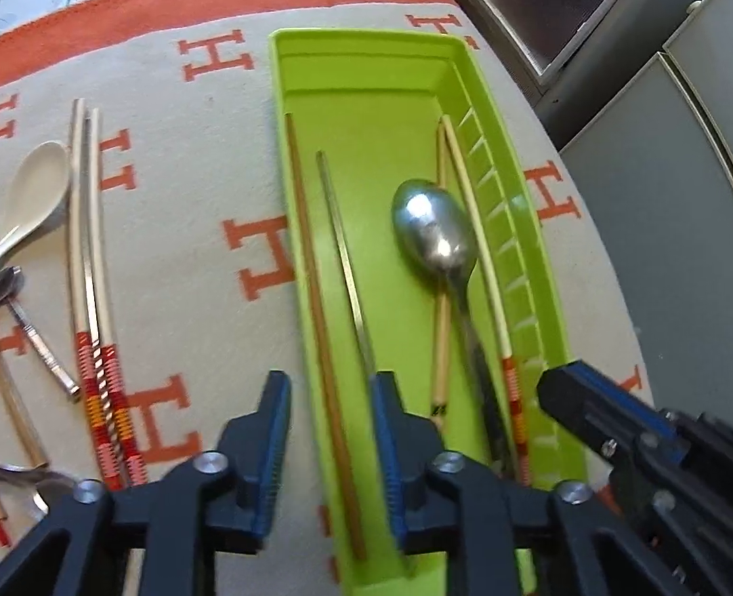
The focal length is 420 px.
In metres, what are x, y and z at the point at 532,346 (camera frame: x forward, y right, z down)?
(0.195, 0.083, 0.025)

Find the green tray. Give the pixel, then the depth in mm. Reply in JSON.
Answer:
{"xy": [554, 319], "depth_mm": 180}

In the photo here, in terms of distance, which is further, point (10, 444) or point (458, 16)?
point (458, 16)

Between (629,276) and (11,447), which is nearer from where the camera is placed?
(11,447)

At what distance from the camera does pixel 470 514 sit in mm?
68

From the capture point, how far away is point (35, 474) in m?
0.148

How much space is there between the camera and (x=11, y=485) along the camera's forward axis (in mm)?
143

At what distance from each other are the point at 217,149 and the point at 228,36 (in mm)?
98

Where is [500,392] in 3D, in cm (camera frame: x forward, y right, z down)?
(20.9, 7.1, 5.0)

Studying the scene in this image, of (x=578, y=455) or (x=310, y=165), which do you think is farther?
(x=310, y=165)

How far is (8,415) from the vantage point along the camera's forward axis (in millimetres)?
153

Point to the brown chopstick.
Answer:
(324, 332)

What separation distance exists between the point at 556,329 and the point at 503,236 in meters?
0.059

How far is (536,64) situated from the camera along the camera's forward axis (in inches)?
22.99

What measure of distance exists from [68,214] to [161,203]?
5.7 centimetres

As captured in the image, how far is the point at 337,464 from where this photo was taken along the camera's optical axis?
0.607ft

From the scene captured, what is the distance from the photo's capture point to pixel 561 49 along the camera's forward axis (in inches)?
20.75

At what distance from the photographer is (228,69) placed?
226mm

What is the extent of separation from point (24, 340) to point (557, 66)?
2.408 feet
